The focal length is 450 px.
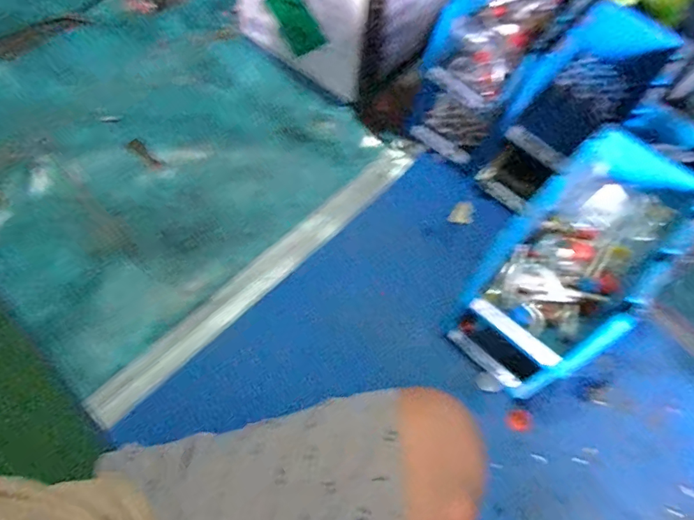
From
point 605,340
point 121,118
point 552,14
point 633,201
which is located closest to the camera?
point 605,340

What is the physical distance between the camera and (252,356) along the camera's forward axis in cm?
60.5

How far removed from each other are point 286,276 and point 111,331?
0.784 feet

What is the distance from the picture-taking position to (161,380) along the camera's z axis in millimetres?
569

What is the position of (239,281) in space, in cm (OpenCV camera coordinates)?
(-15.1, 3.0, 64.2)

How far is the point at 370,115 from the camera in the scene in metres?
0.773

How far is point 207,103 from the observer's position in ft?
2.606

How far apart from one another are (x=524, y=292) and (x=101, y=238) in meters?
0.587

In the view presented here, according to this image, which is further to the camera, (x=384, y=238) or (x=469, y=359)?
(x=384, y=238)

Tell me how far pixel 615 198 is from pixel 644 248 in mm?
68

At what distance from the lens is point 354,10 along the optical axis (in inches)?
25.05

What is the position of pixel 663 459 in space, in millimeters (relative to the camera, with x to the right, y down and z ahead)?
(415, 262, 574)

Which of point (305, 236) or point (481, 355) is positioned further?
point (305, 236)

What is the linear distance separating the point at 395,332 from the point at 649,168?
37.1cm

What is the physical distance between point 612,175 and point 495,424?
33.9 centimetres

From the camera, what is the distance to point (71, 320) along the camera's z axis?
612 mm

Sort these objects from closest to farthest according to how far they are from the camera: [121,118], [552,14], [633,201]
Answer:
[633,201] < [552,14] < [121,118]

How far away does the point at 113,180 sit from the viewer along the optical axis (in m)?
0.711

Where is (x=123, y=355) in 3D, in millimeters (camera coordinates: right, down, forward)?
(-287, 124, 593)

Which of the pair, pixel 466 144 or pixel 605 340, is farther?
pixel 466 144

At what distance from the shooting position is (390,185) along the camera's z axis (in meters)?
0.721

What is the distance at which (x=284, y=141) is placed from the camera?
767 millimetres

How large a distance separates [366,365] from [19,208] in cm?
53.8
